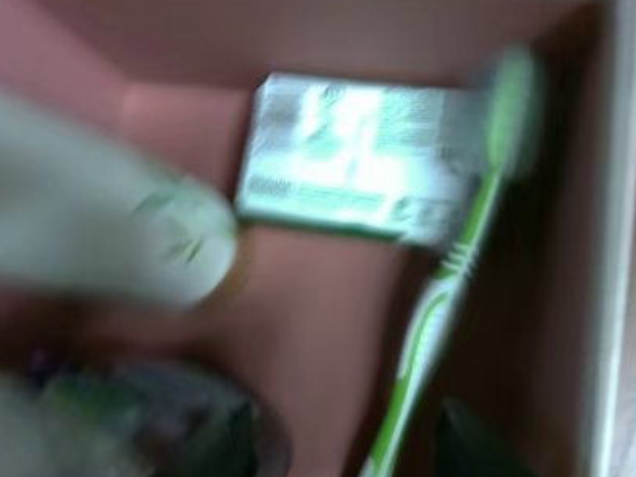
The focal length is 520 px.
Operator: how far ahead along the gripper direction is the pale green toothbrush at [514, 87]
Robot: 9.6 cm
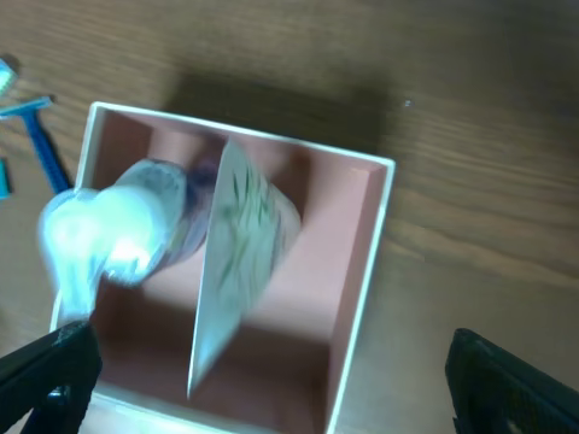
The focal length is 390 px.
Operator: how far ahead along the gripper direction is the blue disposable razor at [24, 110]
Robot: 28.1 cm
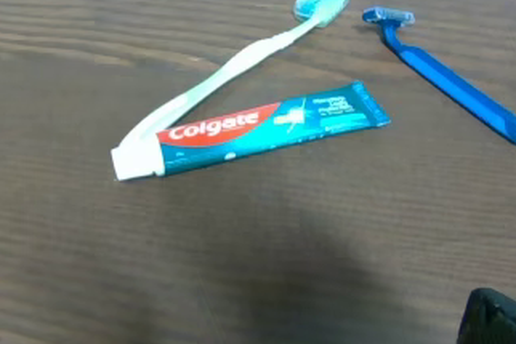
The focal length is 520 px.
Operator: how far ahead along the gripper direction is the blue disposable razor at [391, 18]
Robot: 25.3 cm
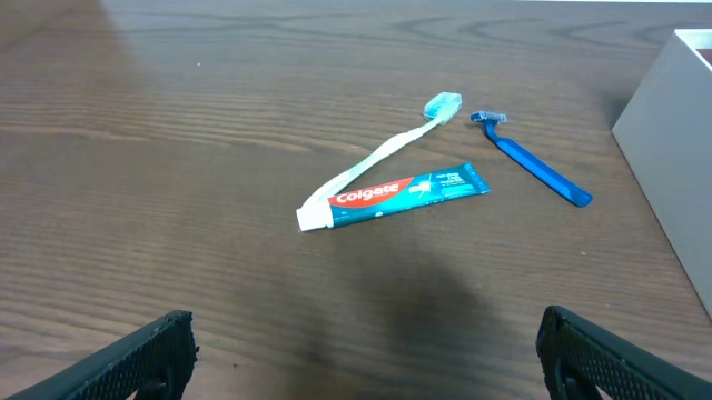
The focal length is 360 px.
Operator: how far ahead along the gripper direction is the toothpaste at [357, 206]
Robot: 16.2 cm
